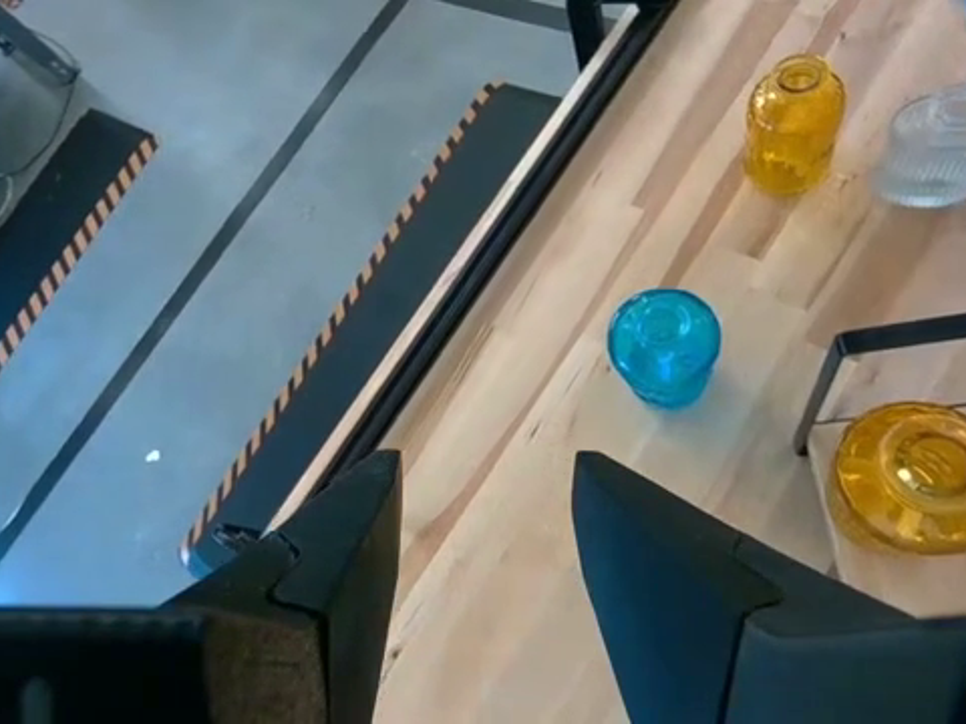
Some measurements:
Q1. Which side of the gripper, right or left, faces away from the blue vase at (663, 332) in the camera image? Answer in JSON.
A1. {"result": "left"}

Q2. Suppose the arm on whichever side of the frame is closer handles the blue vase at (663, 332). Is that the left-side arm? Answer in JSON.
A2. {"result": "no"}

